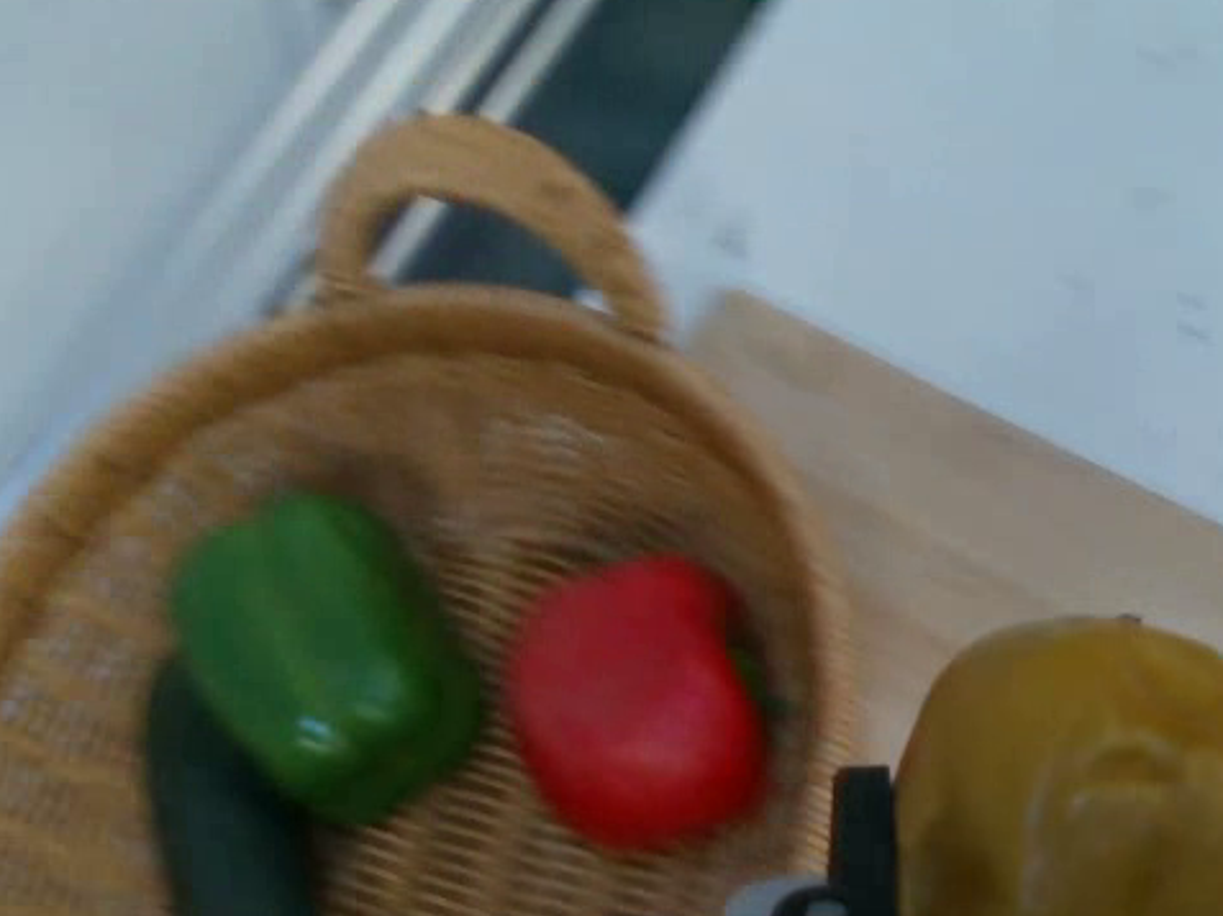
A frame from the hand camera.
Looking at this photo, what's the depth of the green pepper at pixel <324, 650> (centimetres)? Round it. 43 centimetres.
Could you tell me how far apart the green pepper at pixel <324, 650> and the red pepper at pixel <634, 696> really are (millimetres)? 101 millimetres.
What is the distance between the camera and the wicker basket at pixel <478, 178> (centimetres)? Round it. 41 centimetres.
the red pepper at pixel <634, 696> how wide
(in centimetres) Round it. 6 centimetres.
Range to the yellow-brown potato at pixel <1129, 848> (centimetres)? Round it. 15 centimetres.
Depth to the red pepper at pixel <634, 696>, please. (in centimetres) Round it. 39 centimetres.
